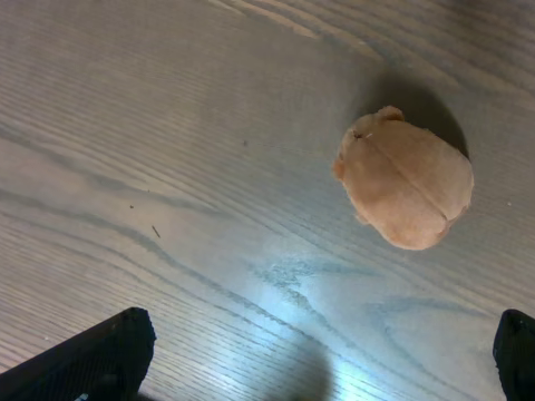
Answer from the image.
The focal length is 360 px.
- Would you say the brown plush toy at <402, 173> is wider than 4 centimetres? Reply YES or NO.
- YES.
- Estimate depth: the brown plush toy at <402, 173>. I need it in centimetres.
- Its depth is about 24.9 centimetres.
